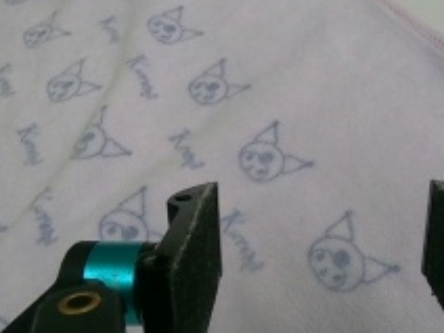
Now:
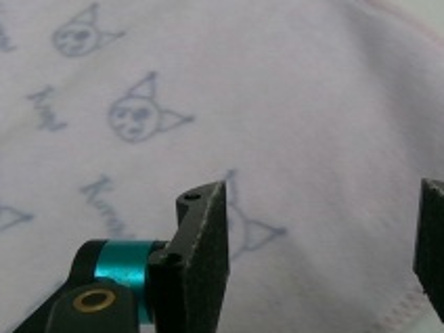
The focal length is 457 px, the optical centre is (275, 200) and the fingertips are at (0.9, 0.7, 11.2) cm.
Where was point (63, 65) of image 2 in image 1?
[198, 112]
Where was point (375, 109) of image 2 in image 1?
out of view
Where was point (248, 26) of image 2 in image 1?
[358, 82]
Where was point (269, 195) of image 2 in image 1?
[383, 235]
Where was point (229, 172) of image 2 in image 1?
[345, 213]
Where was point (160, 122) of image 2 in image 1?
[283, 165]
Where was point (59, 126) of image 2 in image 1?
[198, 165]
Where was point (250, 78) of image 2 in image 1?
[362, 129]
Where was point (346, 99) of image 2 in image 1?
out of view
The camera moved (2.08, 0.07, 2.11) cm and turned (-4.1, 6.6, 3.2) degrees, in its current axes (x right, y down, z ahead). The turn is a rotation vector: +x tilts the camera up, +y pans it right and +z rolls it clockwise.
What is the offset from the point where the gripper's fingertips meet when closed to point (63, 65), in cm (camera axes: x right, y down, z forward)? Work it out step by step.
Same point in image 1: (198, 112)
Lens distortion: small
Without the rotation = (198, 112) rotated by (4.1, -6.6, -3.2) degrees = (135, 81)
Shift in x = 135 - 63 = 72 px
Pixels from centre = 135 - 275 = -140 px
Depth = (focal length × move right - pixels from centre × move ahead) / shift = (457 × 2.08 - (-140) × 2.11) / 72 = (950.56 - (-295.4)) / 72 = 1245.96 / 72 = 17.3 cm
Right of the camera = (x - centre x) × depth / focal length = (63 - 275) × 17.3 / 457 = -8.0 cm
Down from the camera = (y - centre y) × depth / focal length = (65 - 200) × 17.3 / 457 = -5.1 cm
Offset = (right, down, depth) - fingertips = (-8.0, -5.1, 17.3) - (0.9, 0.7, 11.2) = (-8.9, -5.8, 6.1) cm
Between the fingers? no
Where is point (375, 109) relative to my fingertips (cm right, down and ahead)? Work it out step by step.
Same point in image 1: out of view, so can't triangulate
Estimated depth ≈ 15.4 cm
Right of the camera = (x - centre x) × depth / focal length = (375 - 275) × 15.4 / 457 = 3.4 cm
Down from the camera = (y - centre y) × depth / focal length = (109 - 200) × 15.4 / 457 = -3.1 cm
Offset = (right, down, depth) - fingertips = (3.4, -3.1, 15.4) - (0.9, 0.7, 11.2) = (2.5, -3.8, 4.2) cm
Between the fingers? no
